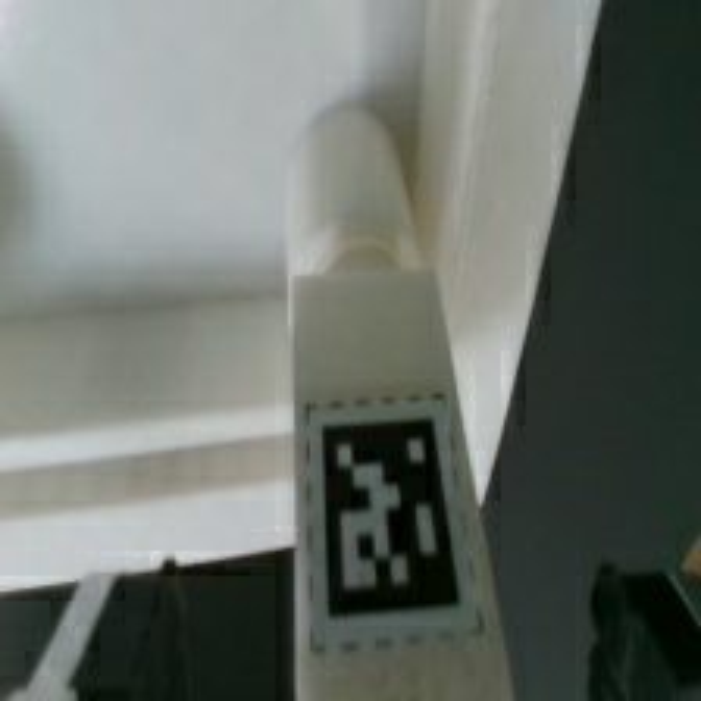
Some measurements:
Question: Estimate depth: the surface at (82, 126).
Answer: 12.2 cm

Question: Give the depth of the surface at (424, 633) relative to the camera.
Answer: 7.6 cm

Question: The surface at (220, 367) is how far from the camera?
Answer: 14.0 cm

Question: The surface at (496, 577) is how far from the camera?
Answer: 24.7 cm

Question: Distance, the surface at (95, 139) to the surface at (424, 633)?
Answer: 10.4 cm

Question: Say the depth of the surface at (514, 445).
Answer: 20.3 cm

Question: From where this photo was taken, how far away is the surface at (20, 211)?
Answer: 12.9 cm

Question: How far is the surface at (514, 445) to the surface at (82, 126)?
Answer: 16.4 cm

